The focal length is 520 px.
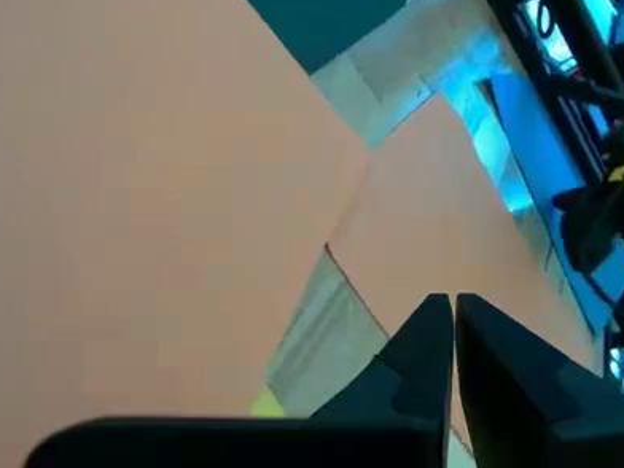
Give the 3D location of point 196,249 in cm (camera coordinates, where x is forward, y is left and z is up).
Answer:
(21.3, 4.5, -0.6)

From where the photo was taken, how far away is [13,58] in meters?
0.188

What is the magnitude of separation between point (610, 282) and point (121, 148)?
1.823ft

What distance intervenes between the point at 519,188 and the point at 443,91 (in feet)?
0.439

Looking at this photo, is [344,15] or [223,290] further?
[344,15]

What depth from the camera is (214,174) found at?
23.1 centimetres

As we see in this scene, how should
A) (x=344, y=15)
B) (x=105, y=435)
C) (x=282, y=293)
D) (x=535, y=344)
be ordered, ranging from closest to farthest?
(x=105, y=435) → (x=535, y=344) → (x=282, y=293) → (x=344, y=15)

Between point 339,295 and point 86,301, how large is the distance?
12.0cm

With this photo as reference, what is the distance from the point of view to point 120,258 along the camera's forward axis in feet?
0.627

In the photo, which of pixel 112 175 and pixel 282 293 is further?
pixel 282 293

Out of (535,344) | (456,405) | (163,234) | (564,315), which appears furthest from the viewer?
(564,315)

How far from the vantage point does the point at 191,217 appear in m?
0.216

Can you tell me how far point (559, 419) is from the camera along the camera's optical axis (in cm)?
5.3

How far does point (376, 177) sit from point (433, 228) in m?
0.061

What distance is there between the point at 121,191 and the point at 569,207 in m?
0.405

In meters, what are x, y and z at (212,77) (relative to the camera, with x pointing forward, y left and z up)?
(0.248, 0.045, 0.073)

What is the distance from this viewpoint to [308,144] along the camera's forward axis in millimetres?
280

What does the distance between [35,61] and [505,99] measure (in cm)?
47.6

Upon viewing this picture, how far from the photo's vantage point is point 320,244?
263 millimetres

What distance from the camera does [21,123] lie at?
0.182 meters

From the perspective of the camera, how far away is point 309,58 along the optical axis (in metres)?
0.306

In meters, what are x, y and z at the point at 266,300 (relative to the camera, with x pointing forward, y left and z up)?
(0.229, 0.019, -0.029)

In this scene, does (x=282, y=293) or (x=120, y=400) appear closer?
(x=120, y=400)
